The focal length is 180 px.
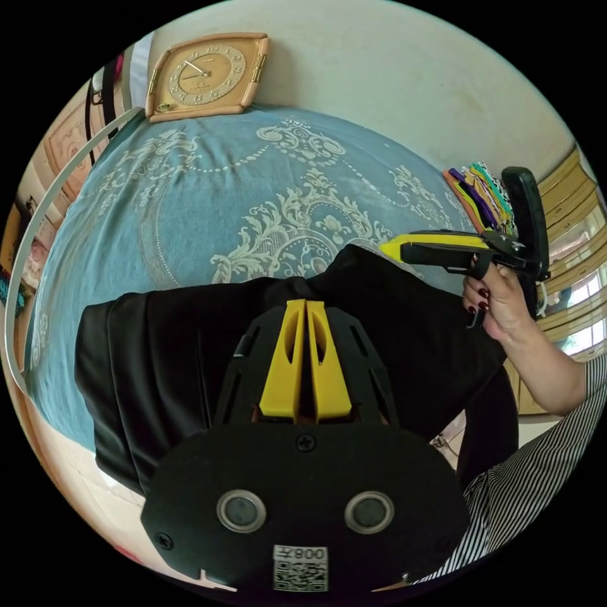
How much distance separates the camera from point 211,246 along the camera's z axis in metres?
0.285

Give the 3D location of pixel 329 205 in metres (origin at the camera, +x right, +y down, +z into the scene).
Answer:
(0.059, -0.254, 0.392)

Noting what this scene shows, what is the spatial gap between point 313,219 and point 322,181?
0.163 m

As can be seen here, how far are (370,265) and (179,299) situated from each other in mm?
305

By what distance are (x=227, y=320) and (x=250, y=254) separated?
0.471 ft

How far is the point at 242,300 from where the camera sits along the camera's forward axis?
0.745 ft

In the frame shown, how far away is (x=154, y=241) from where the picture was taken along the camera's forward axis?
9.97 inches

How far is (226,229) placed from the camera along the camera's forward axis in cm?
30.2

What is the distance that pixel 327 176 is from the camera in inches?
16.87

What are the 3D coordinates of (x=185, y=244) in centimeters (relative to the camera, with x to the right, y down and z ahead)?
(-22.0, -11.9, 27.1)

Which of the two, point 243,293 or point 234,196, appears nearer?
point 243,293

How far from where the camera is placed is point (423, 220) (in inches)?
20.31

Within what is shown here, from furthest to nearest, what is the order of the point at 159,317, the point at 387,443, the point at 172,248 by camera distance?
the point at 172,248 > the point at 159,317 > the point at 387,443

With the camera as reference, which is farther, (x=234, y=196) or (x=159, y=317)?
(x=234, y=196)

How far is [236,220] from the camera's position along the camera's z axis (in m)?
0.312

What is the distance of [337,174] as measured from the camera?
1.457 feet

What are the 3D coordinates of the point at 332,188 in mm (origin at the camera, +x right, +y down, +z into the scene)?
(74, -326, 416)

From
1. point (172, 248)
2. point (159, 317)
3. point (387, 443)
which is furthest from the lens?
point (172, 248)

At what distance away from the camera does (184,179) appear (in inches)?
11.96

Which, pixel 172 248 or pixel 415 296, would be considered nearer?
pixel 172 248

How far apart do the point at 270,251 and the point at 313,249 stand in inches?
3.42

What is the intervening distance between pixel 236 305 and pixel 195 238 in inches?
7.09

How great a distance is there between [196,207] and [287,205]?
0.197m
